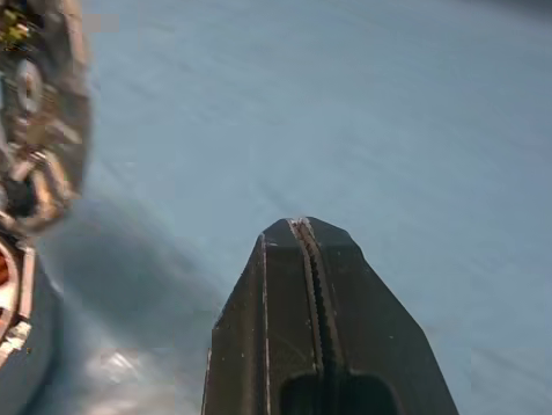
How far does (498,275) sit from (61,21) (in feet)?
0.609

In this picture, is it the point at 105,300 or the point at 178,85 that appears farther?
the point at 178,85

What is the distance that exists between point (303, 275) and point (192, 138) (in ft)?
0.608

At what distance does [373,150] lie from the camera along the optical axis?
0.247 metres

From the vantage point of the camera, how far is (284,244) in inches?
3.24

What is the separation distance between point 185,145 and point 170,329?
109mm

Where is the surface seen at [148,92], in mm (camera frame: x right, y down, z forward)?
(-80, -73, 279)

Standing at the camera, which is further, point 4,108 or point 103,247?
point 103,247

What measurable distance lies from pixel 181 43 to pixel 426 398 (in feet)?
1.047

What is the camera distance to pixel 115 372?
0.512ft

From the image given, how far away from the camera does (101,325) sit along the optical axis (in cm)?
16.8

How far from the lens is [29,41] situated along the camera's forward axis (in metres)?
0.137

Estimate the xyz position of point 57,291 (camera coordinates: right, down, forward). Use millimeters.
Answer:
(-87, 33, 176)

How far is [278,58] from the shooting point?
1.040 ft

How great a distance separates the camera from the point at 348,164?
0.780 ft

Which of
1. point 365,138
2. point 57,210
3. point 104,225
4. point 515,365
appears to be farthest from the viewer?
point 365,138

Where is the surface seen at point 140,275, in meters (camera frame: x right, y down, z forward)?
(-0.055, 0.028, 0.184)

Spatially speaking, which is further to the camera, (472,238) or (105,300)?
(472,238)

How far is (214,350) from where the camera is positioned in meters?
0.068

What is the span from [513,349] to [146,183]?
0.169 meters

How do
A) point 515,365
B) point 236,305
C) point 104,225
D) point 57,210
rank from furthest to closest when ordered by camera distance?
point 104,225 > point 515,365 > point 57,210 > point 236,305

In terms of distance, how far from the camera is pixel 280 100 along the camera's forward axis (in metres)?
0.277

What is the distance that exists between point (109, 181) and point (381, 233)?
132mm
